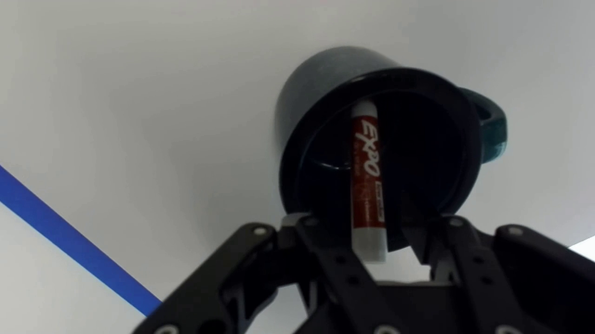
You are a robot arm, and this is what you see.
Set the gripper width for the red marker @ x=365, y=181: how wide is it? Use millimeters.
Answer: Looks like 16 mm.
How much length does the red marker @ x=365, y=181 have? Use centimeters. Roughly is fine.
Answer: close to 8 cm
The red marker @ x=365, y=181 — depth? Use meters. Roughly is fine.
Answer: Maybe 0.18 m.
